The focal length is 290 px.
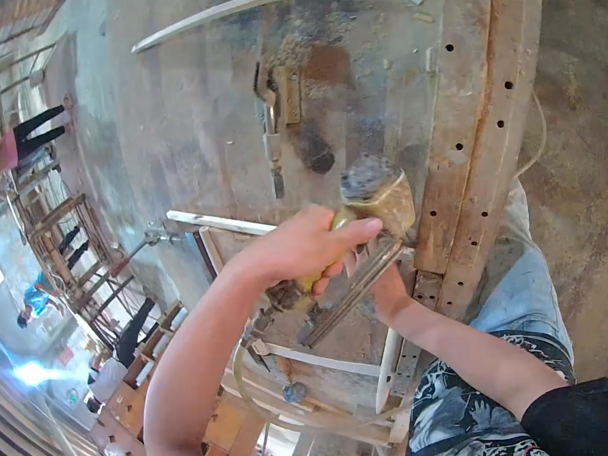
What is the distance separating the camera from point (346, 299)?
383mm

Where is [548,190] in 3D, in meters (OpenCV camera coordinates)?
(0.922, -0.172, 0.830)

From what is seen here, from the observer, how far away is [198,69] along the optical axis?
1.495ft

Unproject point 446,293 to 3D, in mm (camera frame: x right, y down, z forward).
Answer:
(229, 105, 425)

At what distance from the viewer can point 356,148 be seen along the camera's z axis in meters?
0.42

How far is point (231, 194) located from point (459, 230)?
43.1cm

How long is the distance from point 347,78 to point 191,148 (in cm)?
34.2

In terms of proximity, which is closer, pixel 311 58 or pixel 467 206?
pixel 467 206

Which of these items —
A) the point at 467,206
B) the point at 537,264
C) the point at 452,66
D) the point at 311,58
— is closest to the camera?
the point at 452,66

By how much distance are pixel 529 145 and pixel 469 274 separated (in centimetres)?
73.0

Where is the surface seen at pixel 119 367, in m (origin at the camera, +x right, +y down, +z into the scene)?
(-2.021, 1.340, 2.354)

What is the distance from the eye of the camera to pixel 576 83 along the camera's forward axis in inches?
23.32

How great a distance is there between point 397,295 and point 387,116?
0.27 m

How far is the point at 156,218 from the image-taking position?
0.76m

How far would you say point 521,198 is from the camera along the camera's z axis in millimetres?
636

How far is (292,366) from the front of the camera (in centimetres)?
88.2

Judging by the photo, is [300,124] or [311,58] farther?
[300,124]

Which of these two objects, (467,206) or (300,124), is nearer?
(467,206)

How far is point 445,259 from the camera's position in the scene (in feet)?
1.25

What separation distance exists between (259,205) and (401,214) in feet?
1.01

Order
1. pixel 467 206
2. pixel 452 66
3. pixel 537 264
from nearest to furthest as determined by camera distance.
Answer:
1. pixel 452 66
2. pixel 467 206
3. pixel 537 264

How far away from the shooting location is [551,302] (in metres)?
0.35

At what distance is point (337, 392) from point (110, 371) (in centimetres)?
271.7
